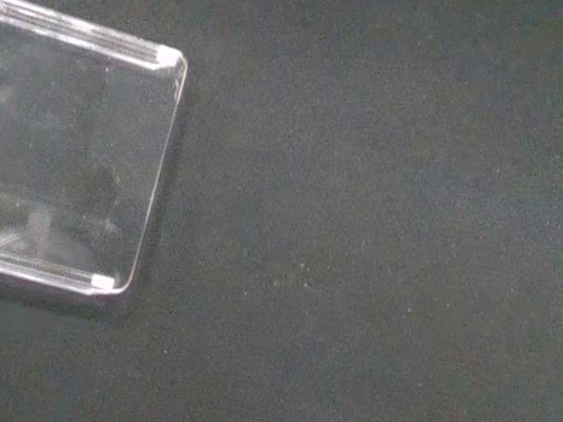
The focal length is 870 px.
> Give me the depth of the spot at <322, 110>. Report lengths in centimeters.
Somewhere near 33.9 cm.
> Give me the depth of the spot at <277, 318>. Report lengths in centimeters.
Somewhere near 30.4 cm.
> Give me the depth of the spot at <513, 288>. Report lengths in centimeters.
Somewhere near 33.6 cm.
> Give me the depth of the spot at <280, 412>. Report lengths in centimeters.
Somewhere near 29.3 cm.
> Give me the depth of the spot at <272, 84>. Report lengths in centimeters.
Somewhere near 33.7 cm.
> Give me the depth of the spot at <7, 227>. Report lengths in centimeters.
Somewhere near 28.7 cm.
